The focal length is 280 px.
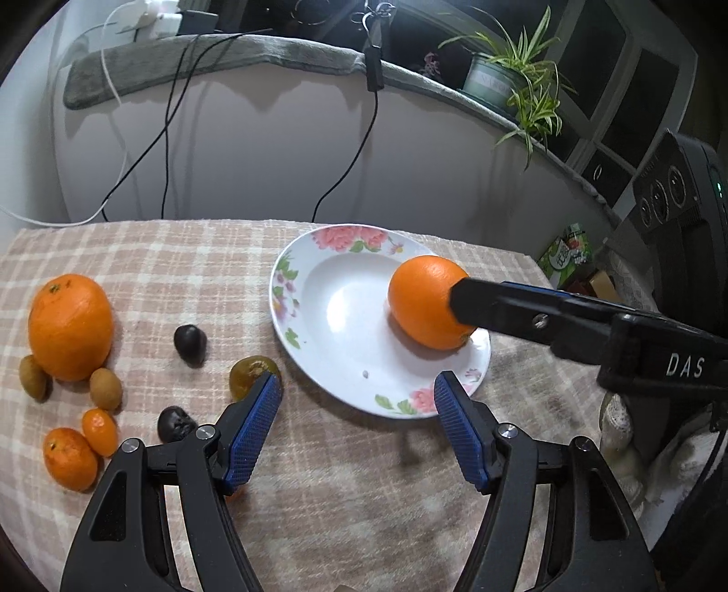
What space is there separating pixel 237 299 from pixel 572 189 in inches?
32.13

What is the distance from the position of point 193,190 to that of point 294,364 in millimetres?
343

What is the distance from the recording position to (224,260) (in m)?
0.223

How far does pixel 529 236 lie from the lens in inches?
26.06

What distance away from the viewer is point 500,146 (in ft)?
1.387

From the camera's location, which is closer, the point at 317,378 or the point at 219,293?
the point at 317,378

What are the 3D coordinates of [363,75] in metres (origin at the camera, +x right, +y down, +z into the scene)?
(0.006, -0.307, 0.288)

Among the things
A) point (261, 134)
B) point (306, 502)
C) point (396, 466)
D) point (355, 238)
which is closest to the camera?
point (306, 502)

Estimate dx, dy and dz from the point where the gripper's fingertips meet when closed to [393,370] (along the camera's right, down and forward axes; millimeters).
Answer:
(25, 14, 70)

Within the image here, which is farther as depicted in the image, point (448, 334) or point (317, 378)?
point (448, 334)

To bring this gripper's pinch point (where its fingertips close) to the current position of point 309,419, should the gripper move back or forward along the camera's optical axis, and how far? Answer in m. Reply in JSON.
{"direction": "forward", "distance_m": 0.033}

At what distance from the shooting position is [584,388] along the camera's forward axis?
259 millimetres

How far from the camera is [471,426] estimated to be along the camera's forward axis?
0.255 ft

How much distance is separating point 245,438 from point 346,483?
9.6 cm

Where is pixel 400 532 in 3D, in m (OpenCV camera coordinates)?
(0.025, 0.137, 0.125)

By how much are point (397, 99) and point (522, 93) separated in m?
0.214

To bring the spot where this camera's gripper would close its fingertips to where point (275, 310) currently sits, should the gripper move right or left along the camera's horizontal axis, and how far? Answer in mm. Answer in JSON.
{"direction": "left", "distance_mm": 51}

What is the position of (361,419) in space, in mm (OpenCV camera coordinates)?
(2, 77, 174)

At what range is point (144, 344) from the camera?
152 millimetres

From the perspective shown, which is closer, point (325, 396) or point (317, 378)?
point (317, 378)

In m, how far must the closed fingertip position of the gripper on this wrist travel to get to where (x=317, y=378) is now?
0.029

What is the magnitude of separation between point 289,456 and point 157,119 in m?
0.421

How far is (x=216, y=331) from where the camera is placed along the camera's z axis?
18.0cm

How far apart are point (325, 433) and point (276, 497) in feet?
0.171

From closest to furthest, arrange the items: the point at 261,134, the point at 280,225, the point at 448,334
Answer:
1. the point at 448,334
2. the point at 280,225
3. the point at 261,134

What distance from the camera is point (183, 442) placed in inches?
2.55

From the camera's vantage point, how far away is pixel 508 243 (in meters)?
0.668
